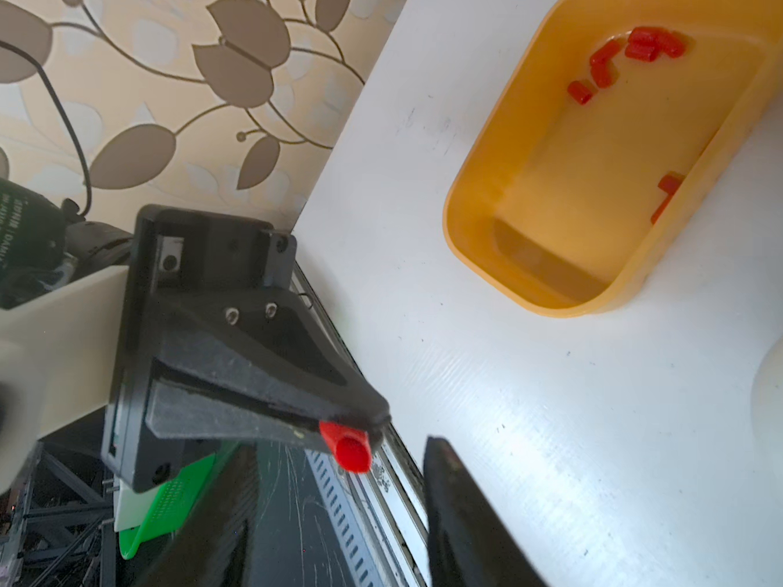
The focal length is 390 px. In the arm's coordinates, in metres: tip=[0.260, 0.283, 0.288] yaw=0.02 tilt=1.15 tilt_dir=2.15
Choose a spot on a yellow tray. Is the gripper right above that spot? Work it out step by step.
Yellow tray: pixel (555, 196)
Spot straight below the gripper: (659, 446)
Error right in the image ≈ -0.025 m
Error up in the image ≈ 0.191 m
Image right, in the arm's axes = (cos(yaw), sin(yaw)) = (cos(0.02), sin(0.02)) = (1.000, 0.020)
Image up, in the arm's axes = (-sin(yaw), cos(yaw)) = (-0.020, 1.000)
Move = error right * image right + error up * image up = -0.025 * (1.000, 0.020) + 0.191 * (-0.020, 1.000) = (-0.029, 0.191) m
Goal = tip + move = (0.260, 0.283) + (-0.029, 0.191) = (0.231, 0.474) m
Length of the move = sqrt((-0.029)^2 + 0.191^2) = 0.193 m
Lined up (within 0.02 m)? 0.193 >= 0.02, so no
